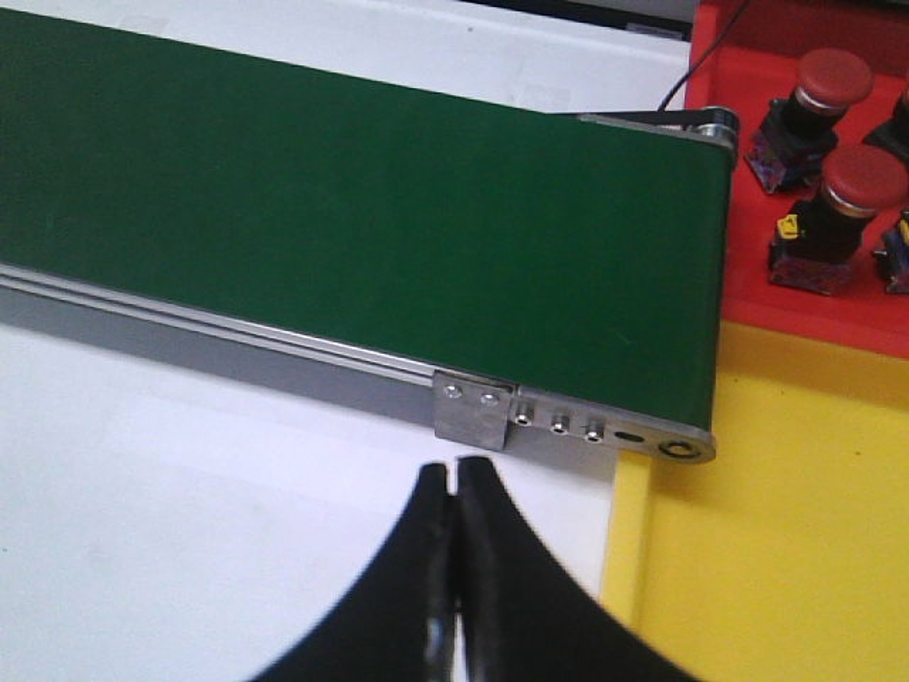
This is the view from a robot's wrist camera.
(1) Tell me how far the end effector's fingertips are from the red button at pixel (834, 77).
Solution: 34 centimetres
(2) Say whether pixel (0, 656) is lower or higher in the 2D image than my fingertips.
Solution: lower
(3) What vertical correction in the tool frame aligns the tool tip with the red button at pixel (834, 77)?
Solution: up 6 centimetres
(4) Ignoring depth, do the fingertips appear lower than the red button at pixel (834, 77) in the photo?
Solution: yes
